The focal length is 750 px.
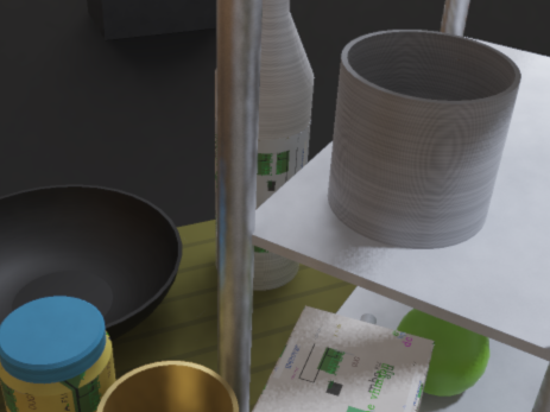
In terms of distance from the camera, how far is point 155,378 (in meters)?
0.45

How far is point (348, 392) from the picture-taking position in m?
0.28

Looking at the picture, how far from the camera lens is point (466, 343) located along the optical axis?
51.8 centimetres

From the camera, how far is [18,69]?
261.8 centimetres

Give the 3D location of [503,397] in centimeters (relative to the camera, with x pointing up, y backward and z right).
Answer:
(-14.3, -55.4, 17.0)

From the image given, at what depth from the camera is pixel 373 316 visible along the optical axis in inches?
23.78

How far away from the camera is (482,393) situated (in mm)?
557

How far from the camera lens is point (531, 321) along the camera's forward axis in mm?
353

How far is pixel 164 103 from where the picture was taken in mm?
2455

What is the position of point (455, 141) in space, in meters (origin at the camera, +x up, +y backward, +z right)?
(0.031, -0.360, 0.087)
